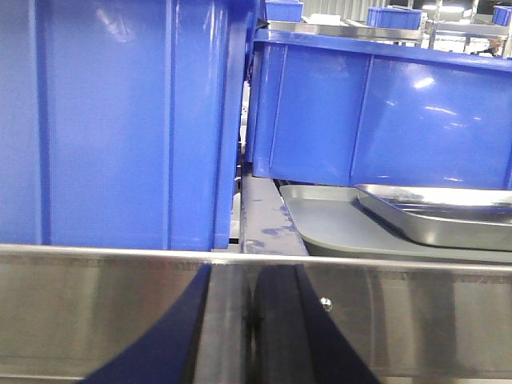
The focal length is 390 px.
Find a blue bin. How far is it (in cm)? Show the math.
Location: (376, 112)
Edges: (376, 183), (390, 45)
Size in pixels = √((390 − 376)² + (183 − 45)²) = 139 px
True size ≈ 16.2 cm
Distance from the camera = focal length × true size ÷ size in pixels = 390 × 16.2 ÷ 139 = 45.5 cm
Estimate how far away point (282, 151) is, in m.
0.494
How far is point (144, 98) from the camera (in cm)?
24.8
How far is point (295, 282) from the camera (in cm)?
9.9
